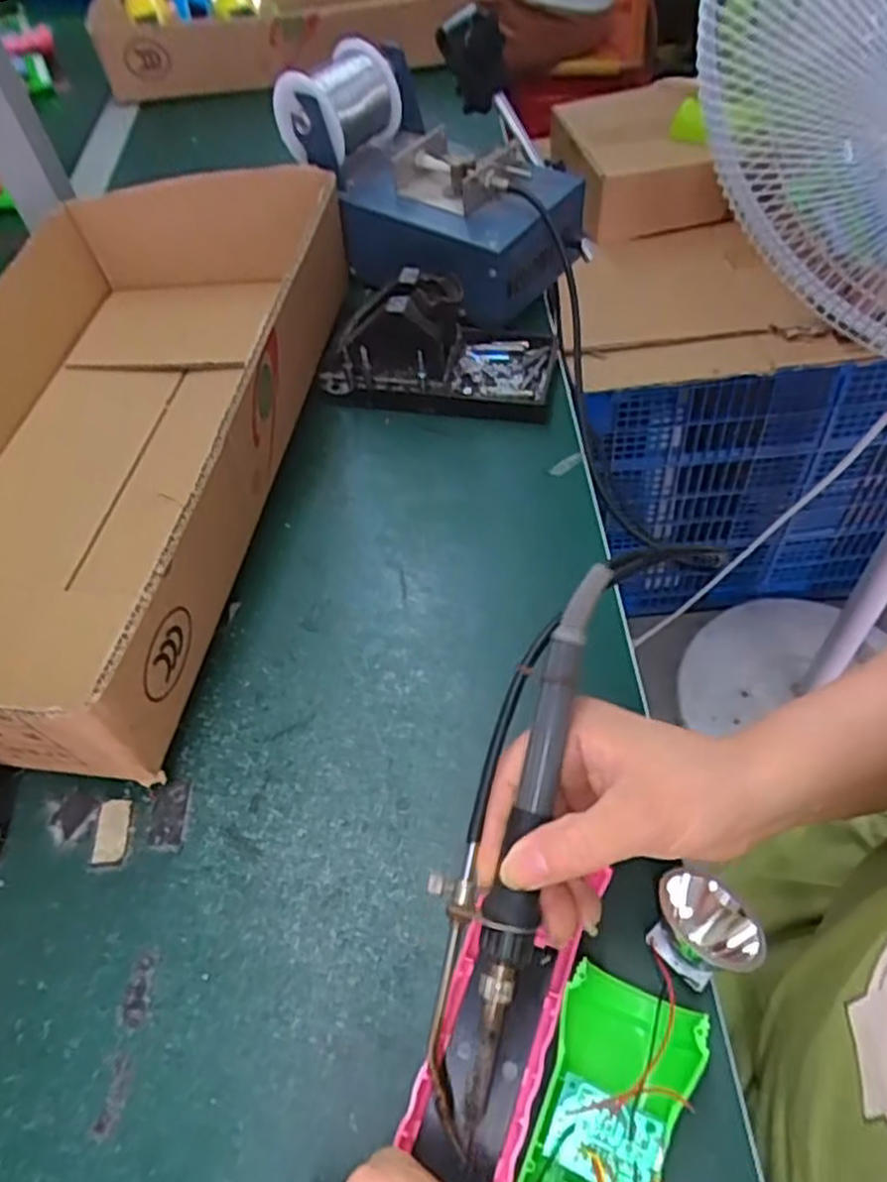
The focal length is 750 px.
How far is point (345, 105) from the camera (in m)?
0.512
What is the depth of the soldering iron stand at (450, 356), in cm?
50.2
